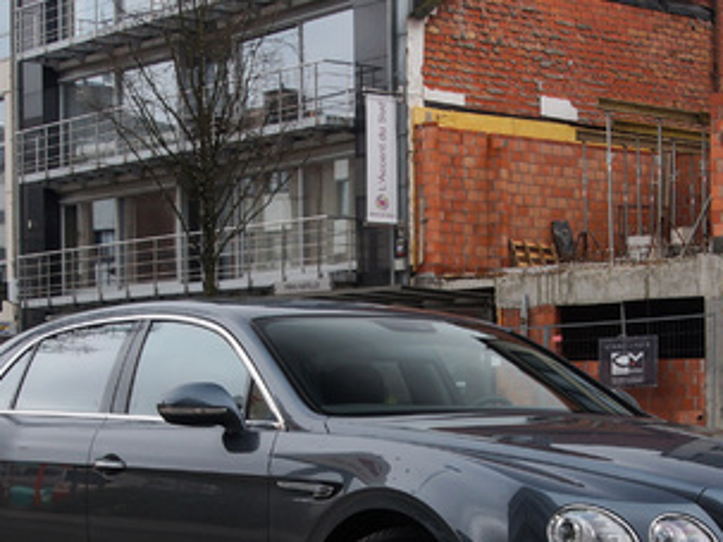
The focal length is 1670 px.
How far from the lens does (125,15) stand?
120 feet

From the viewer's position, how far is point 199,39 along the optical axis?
28.2 meters

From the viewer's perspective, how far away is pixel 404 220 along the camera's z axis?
1200 inches

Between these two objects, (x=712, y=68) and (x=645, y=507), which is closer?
(x=645, y=507)

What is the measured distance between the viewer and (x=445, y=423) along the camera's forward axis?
560 centimetres

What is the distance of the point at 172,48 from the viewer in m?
29.0

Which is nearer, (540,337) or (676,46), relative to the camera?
(540,337)

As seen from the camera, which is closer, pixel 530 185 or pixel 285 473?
pixel 285 473

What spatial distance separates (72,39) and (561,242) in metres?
13.2

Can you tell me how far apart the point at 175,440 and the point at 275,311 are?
669mm

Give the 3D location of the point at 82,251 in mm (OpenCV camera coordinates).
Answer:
(-6617, -444, 39833)

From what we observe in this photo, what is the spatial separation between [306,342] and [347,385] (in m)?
0.31

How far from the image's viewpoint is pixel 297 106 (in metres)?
32.2

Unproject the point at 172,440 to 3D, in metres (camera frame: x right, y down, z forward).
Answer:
(-0.69, 0.62, 6.10)

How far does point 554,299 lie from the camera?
28.2 m

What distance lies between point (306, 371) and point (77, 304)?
34.3 metres

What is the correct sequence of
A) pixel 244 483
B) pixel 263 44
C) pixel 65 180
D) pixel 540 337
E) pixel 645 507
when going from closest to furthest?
pixel 645 507 < pixel 244 483 < pixel 540 337 < pixel 263 44 < pixel 65 180

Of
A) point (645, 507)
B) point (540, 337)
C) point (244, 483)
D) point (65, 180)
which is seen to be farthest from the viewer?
point (65, 180)

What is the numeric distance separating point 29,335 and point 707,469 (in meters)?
3.62

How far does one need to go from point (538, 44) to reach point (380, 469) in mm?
28169

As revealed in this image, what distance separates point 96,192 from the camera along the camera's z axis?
39.9 meters

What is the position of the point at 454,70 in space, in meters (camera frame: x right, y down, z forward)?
(1.74, -3.73, 31.28)

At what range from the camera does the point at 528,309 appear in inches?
1132
